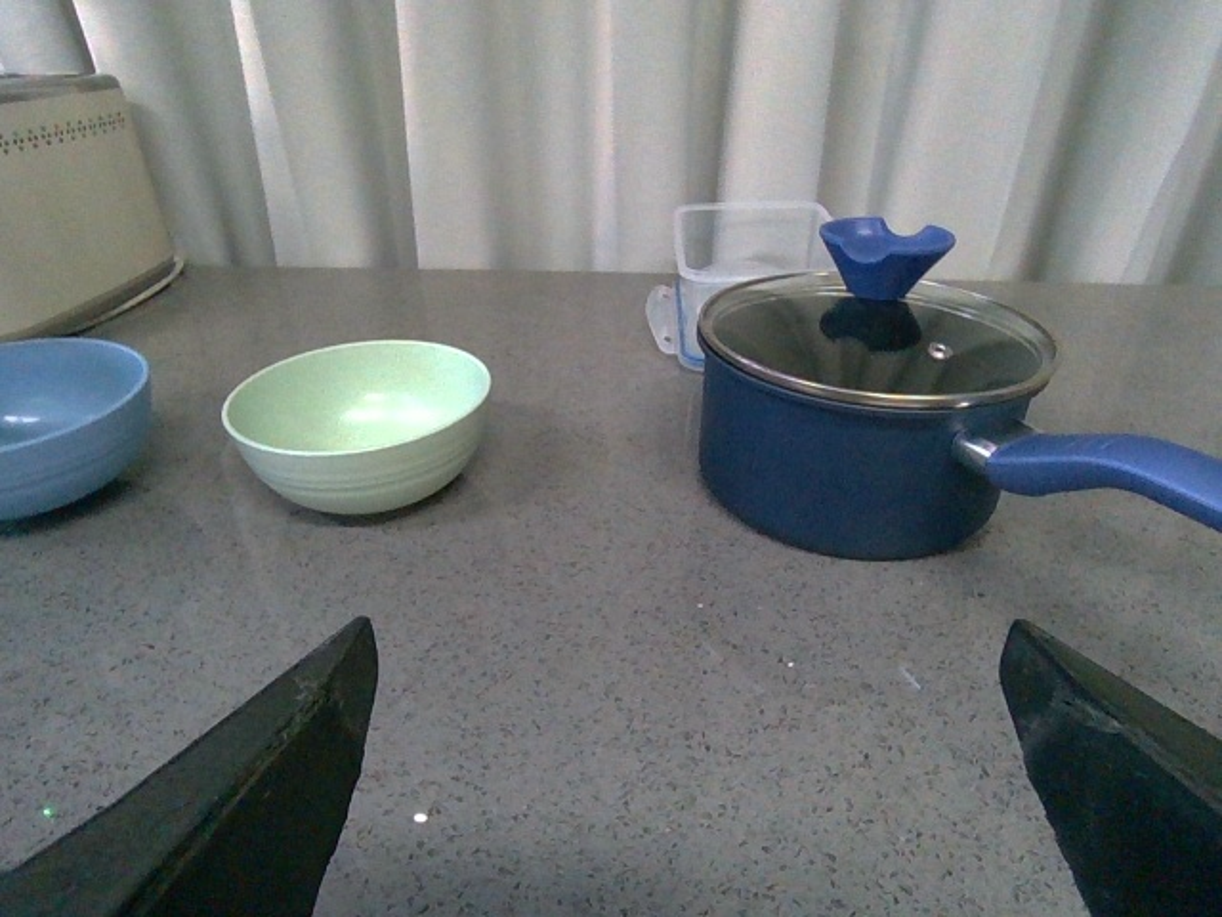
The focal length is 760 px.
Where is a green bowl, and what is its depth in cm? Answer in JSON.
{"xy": [350, 428], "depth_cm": 44.7}
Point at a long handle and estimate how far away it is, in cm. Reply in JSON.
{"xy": [1033, 463], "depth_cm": 29.3}
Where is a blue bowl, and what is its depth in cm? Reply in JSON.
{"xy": [73, 392], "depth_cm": 44.4}
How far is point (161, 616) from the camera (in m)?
0.333
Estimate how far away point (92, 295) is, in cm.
63.6
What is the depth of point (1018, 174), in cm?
71.1
